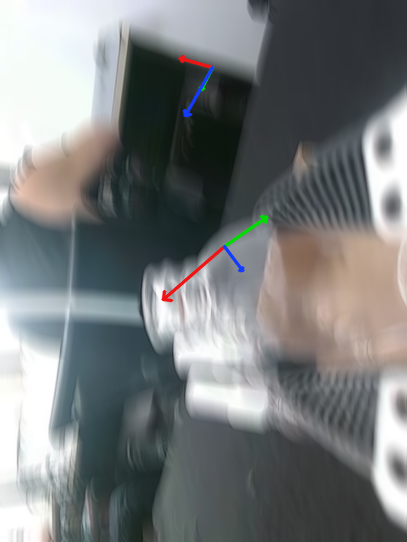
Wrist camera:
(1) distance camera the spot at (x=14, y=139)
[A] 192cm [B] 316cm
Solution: A
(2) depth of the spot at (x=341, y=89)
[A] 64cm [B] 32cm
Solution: B
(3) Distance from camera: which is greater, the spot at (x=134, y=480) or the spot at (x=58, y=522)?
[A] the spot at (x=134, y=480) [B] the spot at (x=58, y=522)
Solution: A
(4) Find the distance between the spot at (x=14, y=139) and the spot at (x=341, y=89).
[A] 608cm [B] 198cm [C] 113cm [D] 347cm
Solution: B
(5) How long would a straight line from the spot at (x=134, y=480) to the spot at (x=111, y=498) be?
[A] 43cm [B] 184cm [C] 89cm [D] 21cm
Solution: D
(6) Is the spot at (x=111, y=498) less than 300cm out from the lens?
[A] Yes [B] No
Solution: A
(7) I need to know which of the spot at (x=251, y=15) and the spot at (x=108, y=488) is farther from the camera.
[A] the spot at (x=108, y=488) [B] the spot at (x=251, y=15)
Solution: A
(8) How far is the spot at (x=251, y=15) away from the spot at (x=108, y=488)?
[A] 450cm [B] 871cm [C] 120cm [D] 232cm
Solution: D
